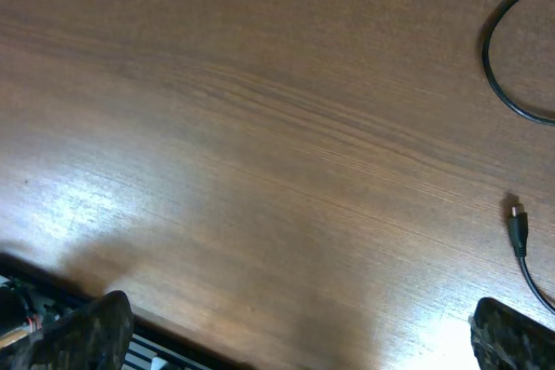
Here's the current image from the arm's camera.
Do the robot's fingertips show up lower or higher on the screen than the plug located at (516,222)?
Lower
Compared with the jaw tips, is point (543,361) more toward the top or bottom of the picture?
Bottom
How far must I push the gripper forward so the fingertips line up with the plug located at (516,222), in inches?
8.9 in
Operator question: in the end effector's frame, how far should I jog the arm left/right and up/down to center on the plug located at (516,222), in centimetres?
Right 20.5 cm, down 10.0 cm
